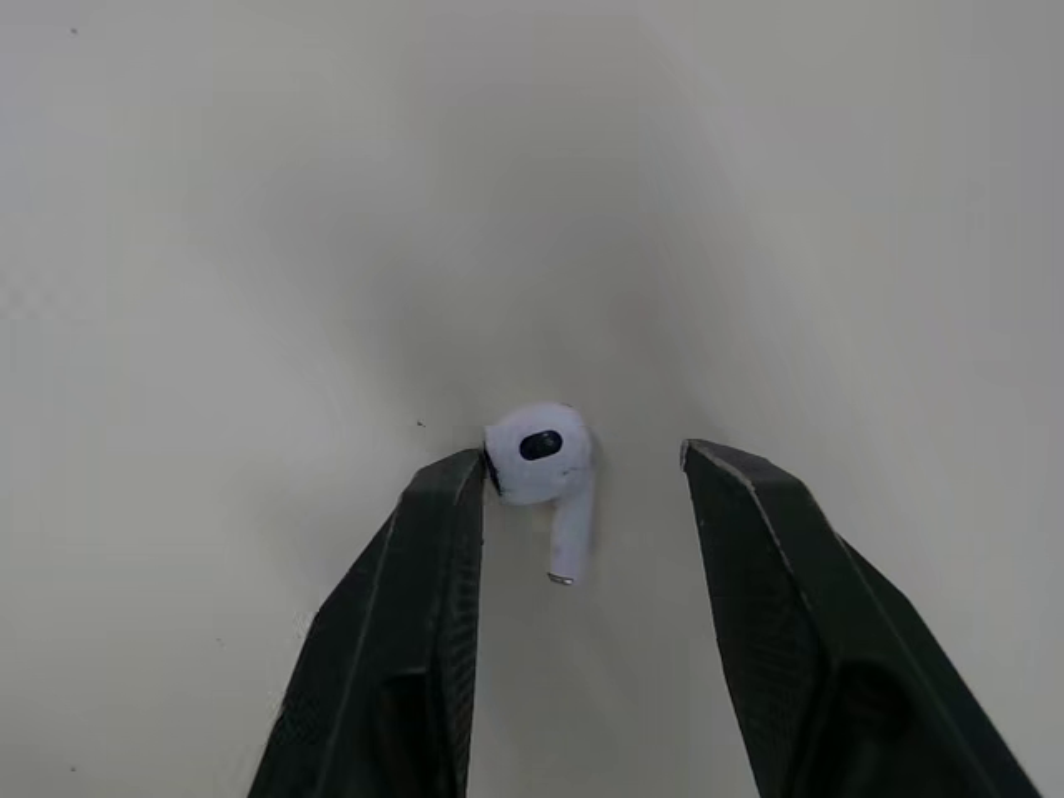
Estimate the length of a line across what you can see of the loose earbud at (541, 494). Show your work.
Real size ≈ 1.5 cm
Endpoints: (501, 497), (593, 492)
Size in the image = √((593 − 501)² + (497 − 492)²) = 92 px
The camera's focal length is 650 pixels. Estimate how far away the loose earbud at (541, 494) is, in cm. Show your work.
Distance from the camera = focal length × real size / size in the image = 650 × 1.5 / 92 = 10.6 cm
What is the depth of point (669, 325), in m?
0.103
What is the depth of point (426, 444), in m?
0.099
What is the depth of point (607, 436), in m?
0.104
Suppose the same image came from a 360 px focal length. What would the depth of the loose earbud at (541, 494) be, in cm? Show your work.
Distance from the camera = focal length × real size / size in the image = 360 × 1.5 / 92 = 5.9 cm
